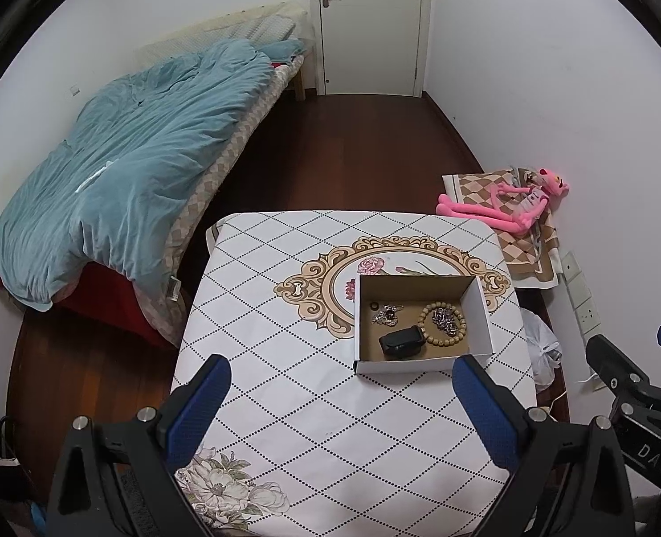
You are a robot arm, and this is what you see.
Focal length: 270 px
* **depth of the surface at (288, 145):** 1565 mm.
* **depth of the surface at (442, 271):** 448 mm.
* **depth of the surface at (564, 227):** 646 mm.
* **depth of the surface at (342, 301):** 425 mm.
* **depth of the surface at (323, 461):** 288 mm.
